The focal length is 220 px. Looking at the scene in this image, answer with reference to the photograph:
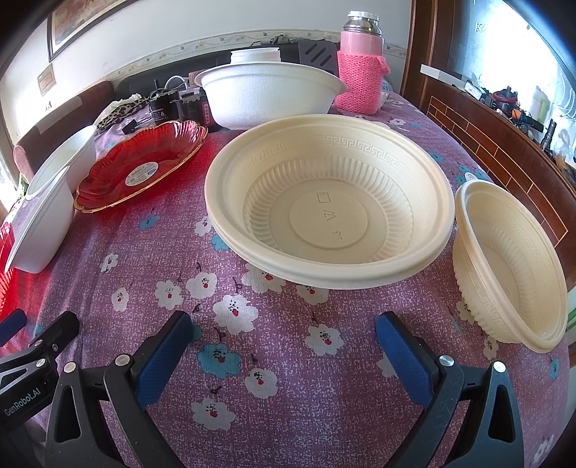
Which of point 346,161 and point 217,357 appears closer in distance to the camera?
point 217,357

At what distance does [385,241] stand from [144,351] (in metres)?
0.150

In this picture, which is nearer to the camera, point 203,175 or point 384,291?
point 384,291

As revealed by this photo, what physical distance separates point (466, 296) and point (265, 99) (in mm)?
211

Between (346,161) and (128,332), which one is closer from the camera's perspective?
(128,332)

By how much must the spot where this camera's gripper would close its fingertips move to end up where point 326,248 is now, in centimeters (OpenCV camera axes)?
(2.6, -3.7, 1.0)

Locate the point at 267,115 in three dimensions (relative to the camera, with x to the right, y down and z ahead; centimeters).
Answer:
(-1.4, -11.3, 16.2)

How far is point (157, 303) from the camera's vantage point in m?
0.118

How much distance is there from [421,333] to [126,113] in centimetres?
70.3

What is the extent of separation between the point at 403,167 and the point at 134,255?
20.8cm

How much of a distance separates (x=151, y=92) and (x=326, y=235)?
64.90 inches

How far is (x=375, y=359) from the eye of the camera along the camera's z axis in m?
0.098

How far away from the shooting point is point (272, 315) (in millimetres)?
114

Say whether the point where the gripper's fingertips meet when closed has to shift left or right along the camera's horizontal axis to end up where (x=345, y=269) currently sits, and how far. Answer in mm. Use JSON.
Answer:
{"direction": "right", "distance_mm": 21}

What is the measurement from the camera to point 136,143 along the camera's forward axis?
0.217 m

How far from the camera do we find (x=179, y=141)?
0.216 meters

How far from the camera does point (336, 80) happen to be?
0.483 feet

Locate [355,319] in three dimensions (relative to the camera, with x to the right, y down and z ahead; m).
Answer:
(0.039, 0.039, 0.112)

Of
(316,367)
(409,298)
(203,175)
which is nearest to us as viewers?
(316,367)

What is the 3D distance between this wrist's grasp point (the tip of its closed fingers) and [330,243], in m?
0.051

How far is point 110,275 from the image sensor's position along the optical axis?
128mm

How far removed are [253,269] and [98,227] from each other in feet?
0.545

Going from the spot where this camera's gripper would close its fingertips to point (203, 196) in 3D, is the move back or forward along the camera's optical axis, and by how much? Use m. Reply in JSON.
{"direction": "forward", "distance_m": 0.044}

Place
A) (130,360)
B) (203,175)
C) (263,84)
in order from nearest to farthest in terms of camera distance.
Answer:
(130,360) → (263,84) → (203,175)

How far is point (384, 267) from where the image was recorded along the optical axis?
0.078 meters

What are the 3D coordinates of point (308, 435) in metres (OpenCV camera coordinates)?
(0.011, 0.088, 0.076)

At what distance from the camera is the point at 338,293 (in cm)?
12.2
